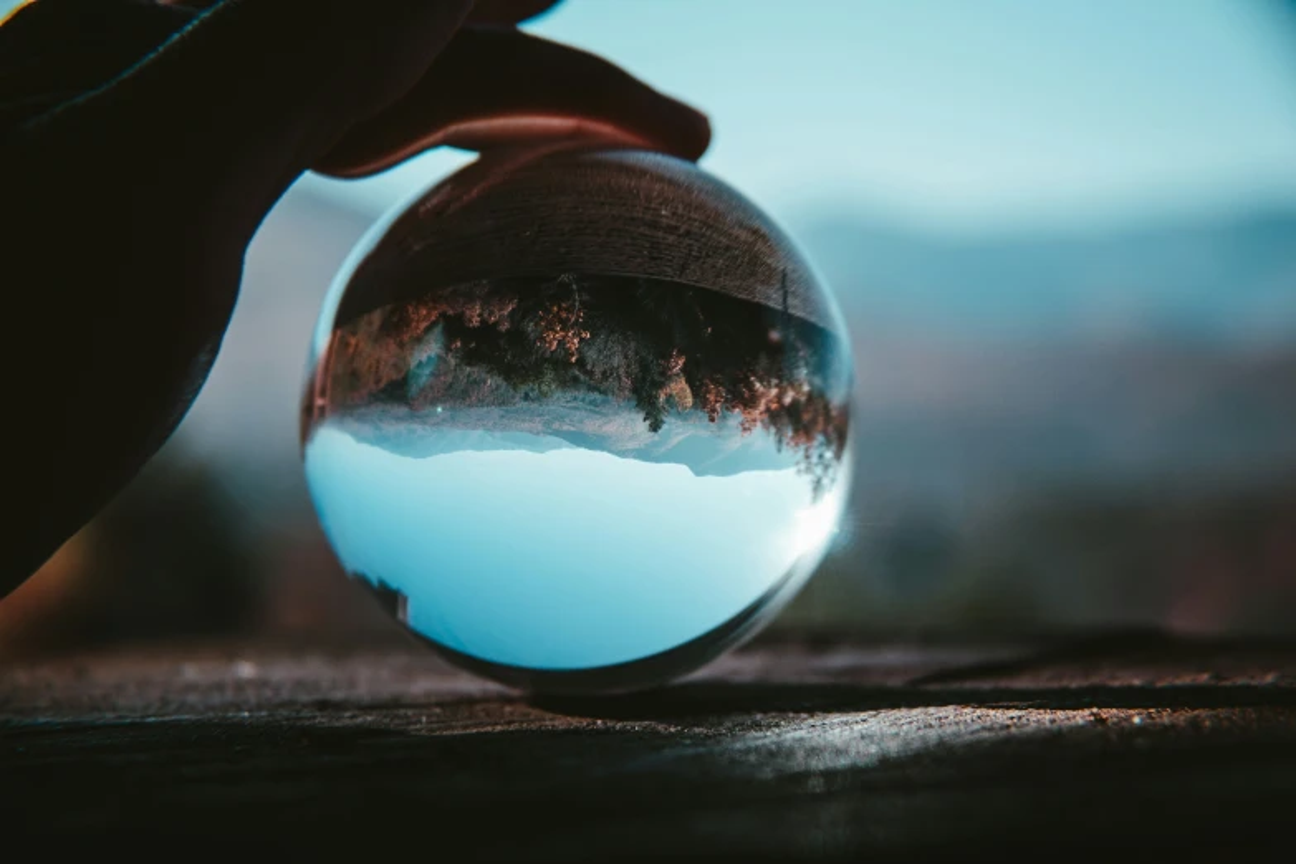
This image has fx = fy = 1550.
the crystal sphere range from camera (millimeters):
210
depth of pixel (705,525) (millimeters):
216
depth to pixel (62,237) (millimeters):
193
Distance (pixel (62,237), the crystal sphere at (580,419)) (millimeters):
70
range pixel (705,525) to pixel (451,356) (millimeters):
43
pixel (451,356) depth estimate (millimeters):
217
